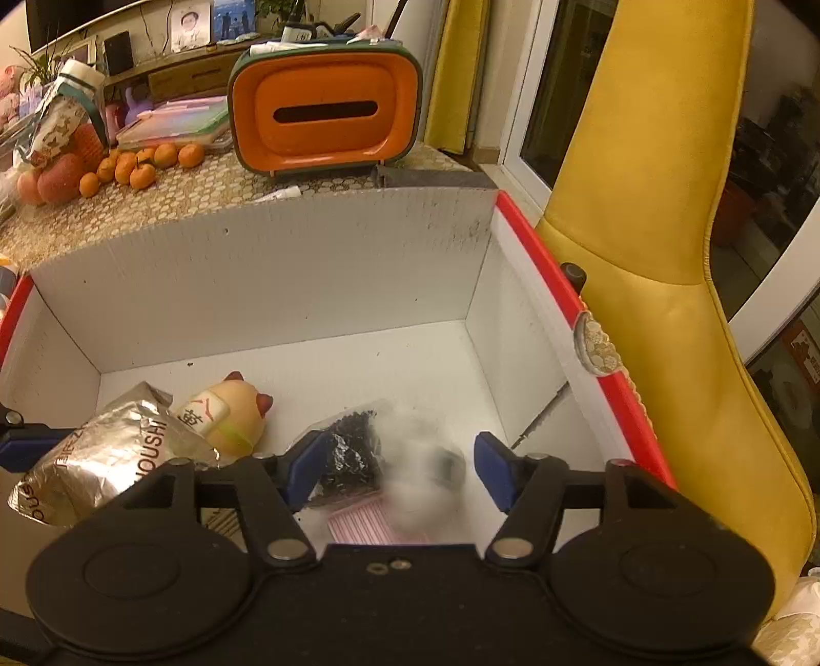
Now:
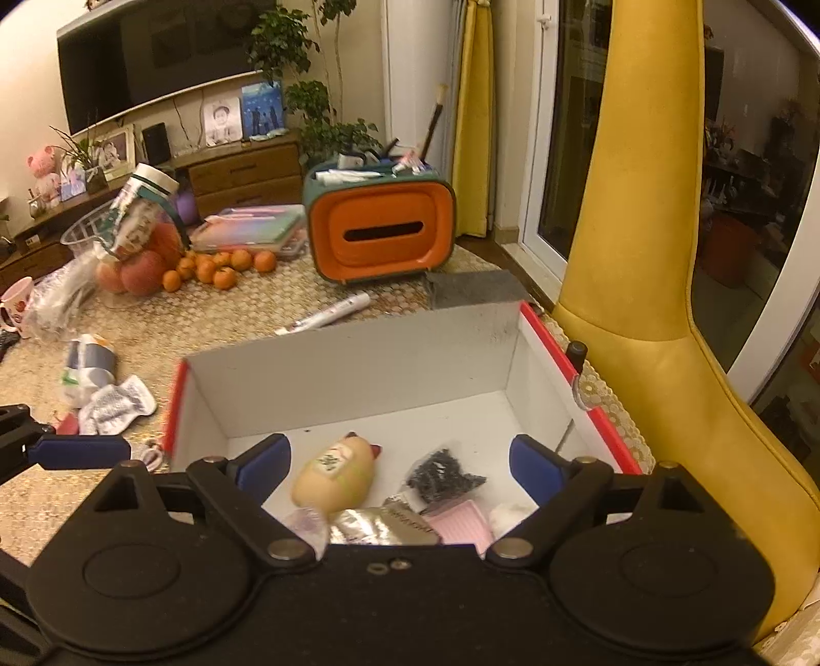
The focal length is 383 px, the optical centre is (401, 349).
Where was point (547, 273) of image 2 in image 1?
[527, 199]
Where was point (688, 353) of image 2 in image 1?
[701, 306]
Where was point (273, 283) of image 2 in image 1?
[195, 180]
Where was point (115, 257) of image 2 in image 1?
[30, 164]
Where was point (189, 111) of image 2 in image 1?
[156, 19]
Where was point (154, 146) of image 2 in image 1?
[116, 55]
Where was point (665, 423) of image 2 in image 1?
[666, 388]
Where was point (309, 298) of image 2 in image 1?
[230, 194]
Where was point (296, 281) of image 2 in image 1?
[221, 176]
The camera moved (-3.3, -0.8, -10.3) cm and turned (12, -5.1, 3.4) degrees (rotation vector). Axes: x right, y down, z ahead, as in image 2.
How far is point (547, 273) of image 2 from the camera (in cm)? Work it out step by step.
Match in image 1: (527, 199)
Lens distortion: too large to triangulate
Estimated depth ≈ 143.4 cm
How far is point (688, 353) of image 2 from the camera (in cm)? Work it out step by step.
Match in image 1: (701, 306)
Lens distortion: too large to triangulate
Estimated depth ≈ 36.4 cm
